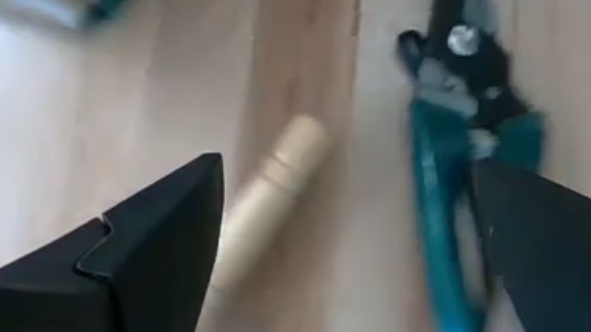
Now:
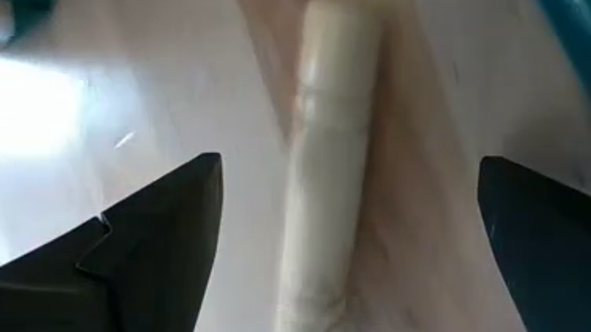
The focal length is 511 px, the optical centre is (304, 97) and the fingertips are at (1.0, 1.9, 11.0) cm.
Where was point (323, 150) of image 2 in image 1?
[272, 197]
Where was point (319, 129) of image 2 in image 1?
[275, 184]
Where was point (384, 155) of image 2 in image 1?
[300, 216]
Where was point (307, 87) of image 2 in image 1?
[278, 156]
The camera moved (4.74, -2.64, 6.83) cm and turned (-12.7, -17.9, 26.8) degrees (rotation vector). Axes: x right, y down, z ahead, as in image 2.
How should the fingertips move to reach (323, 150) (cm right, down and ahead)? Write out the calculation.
In image 1: (272, 197)
Lens distortion: small
Corrected for the turn = (272, 197) rotated by (12.7, 17.9, -26.8) degrees = (452, 53)
Parallax in x = 452 − 323 = 129 px
Pixels from centre = 452 − 304 = 148 px
Depth = (focal length × move right − pixels from centre × move ahead) ÷ parallax = (511 × 4.74 − 148 × 6.83) ÷ 129 = (2422.14 − 1010.84) ÷ 129 = 1411.3 ÷ 129 = 10.9 cm
Right of the camera = (x − centre x) × depth ÷ focal length = (323 − 304) × 10.9 ÷ 511 = 0.4 cm
Down from the camera = (y − centre y) × depth ÷ focal length = (150 − 97) × 10.9 ÷ 511 = 1.1 cm
Offset = (right, down, depth) − fingertips = (0.4, 1.1, 10.9) − (1.0, 1.9, 11.0) = (-0.6, -0.8, -0.1) cm
Between the fingers? yes
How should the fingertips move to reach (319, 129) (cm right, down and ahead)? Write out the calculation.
In image 1: (275, 184)
Lens distortion: small
Corrected for the turn = (275, 184) rotated by (12.7, 17.9, -26.8) degrees = (449, 40)
Parallax in x = 449 − 319 = 130 px
Pixels from centre = 449 − 304 = 145 px
Depth = (focal length × move right − pixels from centre × move ahead) ÷ parallax = (511 × 4.74 − 145 × 6.83) ÷ 130 = (2422.14 − 990.35) ÷ 130 = 1431.79 ÷ 130 = 11.0 cm
Right of the camera = (x − centre x) × depth ÷ focal length = (319 − 304) × 11.0 ÷ 511 = 0.3 cm
Down from the camera = (y − centre y) × depth ÷ focal length = (129 − 97) × 11.0 ÷ 511 = 0.7 cm
Offset = (right, down, depth) − fingertips = (0.3, 0.7, 11.0) − (1.0, 1.9, 11.0) = (-0.7, -1.2, 0.0) cm
Between the fingers? maybe
